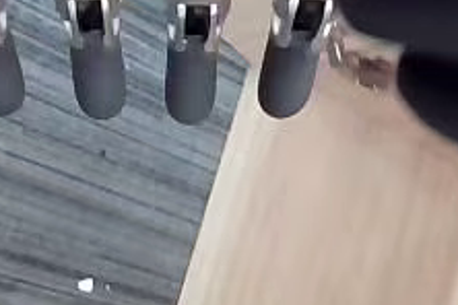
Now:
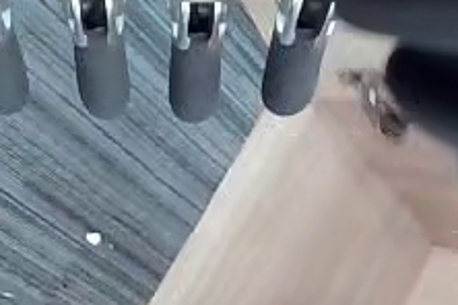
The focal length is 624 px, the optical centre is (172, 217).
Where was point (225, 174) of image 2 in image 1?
[216, 178]
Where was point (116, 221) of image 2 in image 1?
[106, 260]
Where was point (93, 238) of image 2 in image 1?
[86, 284]
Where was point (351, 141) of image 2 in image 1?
[339, 101]
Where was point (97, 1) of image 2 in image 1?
on the gripper
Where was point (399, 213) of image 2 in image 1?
[422, 160]
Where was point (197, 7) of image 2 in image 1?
on the gripper
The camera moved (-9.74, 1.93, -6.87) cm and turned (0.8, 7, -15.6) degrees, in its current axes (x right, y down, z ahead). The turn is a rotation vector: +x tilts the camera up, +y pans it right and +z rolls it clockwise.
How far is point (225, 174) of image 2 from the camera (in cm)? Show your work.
Same point in image 1: (216, 178)
Lens distortion: small
With the camera's turn undone = (216, 178) rotated by (-0.8, -7, 15.6) degrees = (148, 190)
Disparity in x = 148 - 225 = -77 px
Pixels from centre = 148 - 172 = -24 px
Depth = (focal length * move right - pixels from centre * move ahead) / disparity = (624 * (-9.74) - (-24) * (-6.87)) / (-77) = (-6077.76 - 164.88) / (-77) = -6242.64 / (-77) = 81.1 cm
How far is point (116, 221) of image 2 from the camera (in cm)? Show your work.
Same point in image 1: (106, 260)
Lens distortion: small
With the camera's turn undone = (106, 260) rotated by (-0.8, -7, 15.6) degrees = (18, 239)
Disparity in x = 18 - 116 = -98 px
Pixels from centre = 18 - 172 = -154 px
Depth = (focal length * move right - pixels from centre * move ahead) / disparity = (624 * (-9.74) - (-154) * (-6.87)) / (-98) = (-6077.76 - 1057.98) / (-98) = -7135.74 / (-98) = 72.8 cm
